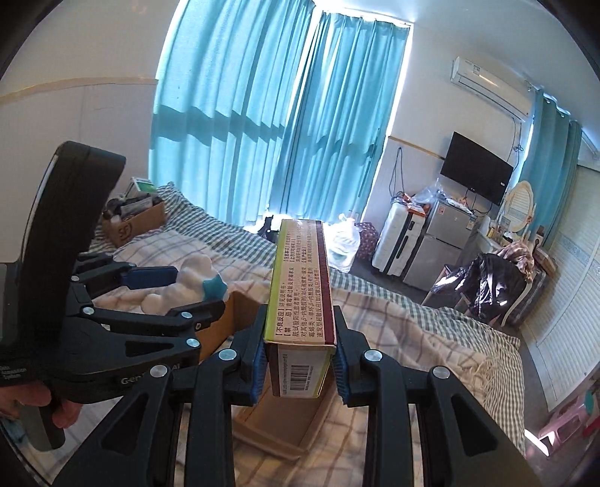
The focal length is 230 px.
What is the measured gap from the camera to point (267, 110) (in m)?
1.544

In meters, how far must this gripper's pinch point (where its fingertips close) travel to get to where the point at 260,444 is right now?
0.230

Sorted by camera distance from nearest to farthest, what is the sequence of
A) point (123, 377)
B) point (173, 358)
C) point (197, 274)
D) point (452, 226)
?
point (123, 377)
point (173, 358)
point (197, 274)
point (452, 226)

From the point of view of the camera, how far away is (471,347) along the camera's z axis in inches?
15.48

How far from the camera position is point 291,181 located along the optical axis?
7.683ft

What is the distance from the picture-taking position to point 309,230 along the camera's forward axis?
15.6 cm

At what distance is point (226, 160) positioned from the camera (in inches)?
55.14

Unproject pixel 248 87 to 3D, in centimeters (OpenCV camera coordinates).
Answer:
(-33.8, -107.5, 120.7)

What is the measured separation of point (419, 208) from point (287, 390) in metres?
1.894

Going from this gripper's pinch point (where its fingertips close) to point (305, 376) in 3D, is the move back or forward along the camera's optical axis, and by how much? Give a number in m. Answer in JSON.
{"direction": "back", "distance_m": 0.025}

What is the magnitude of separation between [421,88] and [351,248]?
162.4 centimetres

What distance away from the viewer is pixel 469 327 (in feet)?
1.565

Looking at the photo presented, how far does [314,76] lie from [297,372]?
8.078 ft

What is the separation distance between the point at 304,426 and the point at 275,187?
2266mm

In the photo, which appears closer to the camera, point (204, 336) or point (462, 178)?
point (204, 336)

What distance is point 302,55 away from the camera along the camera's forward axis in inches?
62.84

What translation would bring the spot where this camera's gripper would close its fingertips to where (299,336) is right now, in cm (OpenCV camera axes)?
(-0.1, -0.2, -3.9)

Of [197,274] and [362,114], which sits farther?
[362,114]

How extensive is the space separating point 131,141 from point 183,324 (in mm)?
900

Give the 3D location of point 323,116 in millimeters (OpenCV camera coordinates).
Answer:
(227, -1322, 1975)

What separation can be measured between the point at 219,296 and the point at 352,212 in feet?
7.325

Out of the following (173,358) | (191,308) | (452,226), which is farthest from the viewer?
(452,226)

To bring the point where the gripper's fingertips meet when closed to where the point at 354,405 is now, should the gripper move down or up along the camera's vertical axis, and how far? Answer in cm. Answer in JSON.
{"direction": "down", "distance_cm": 1.7}

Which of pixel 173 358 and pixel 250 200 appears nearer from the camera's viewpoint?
pixel 173 358

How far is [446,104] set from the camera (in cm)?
145.3

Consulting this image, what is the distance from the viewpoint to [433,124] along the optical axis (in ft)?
5.202

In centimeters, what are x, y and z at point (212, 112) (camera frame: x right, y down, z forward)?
(-47.4, -76.0, 103.3)
